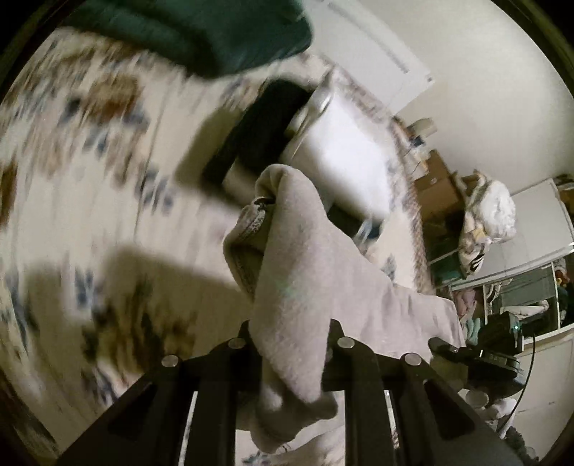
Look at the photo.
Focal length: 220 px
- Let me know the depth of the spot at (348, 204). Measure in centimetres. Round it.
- Close to 33 cm.
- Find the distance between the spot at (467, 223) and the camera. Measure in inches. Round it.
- Approximately 50 in.
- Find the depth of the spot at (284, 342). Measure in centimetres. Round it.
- It's 7 cm away.
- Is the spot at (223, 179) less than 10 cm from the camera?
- No.
